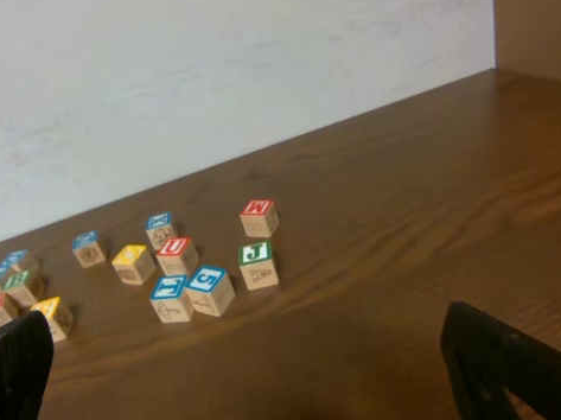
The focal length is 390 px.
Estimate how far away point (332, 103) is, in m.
0.627
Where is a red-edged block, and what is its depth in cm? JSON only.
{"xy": [178, 254], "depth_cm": 39.0}
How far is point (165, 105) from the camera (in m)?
0.577
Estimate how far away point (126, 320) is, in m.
0.372
